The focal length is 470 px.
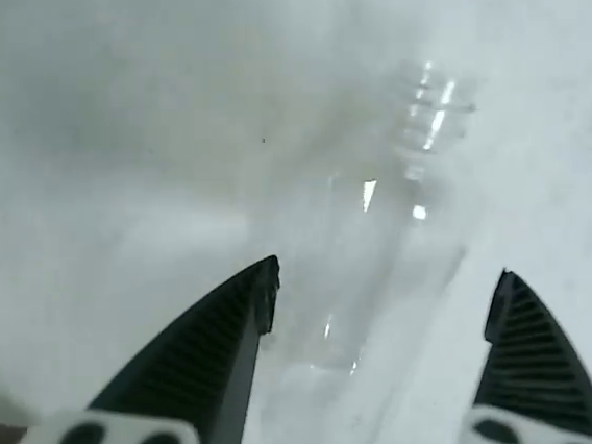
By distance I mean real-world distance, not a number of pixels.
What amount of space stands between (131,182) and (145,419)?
0.264 ft

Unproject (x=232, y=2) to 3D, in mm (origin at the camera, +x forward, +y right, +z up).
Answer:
(117, -16, 54)

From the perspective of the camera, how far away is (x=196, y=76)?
12.6 cm

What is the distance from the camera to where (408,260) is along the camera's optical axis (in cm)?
14.8

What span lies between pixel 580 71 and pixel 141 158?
0.396 ft

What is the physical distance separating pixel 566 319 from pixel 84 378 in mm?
173

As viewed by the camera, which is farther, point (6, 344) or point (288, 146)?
point (6, 344)

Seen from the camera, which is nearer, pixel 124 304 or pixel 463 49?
pixel 463 49

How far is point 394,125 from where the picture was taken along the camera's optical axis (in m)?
0.129

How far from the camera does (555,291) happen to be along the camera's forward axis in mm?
151

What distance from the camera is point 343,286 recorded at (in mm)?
154

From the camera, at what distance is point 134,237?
15.0cm

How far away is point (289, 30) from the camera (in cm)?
11.9

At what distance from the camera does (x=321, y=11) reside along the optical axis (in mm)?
117

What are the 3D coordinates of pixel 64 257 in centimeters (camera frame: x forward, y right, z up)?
(15.5, -7.5, -1.2)

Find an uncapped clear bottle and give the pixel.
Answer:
[394, 205]

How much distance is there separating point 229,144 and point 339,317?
0.227 ft
